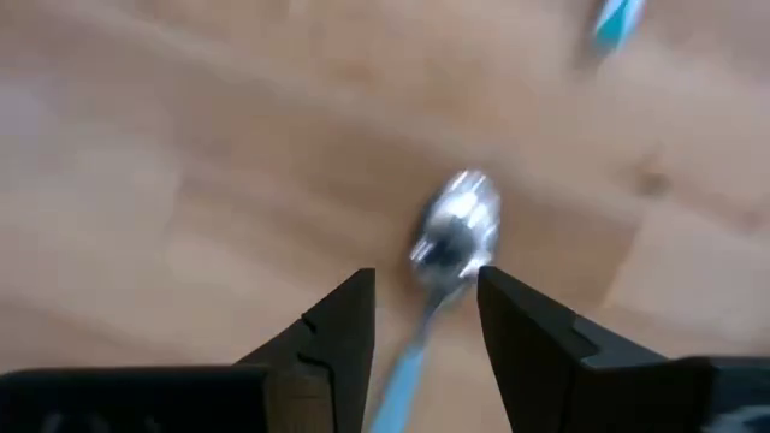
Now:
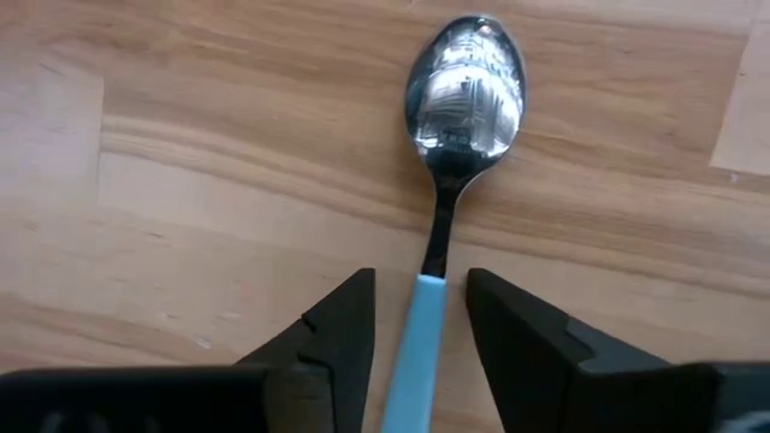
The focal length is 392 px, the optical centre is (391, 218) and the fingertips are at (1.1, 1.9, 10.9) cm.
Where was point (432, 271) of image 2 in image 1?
[415, 344]
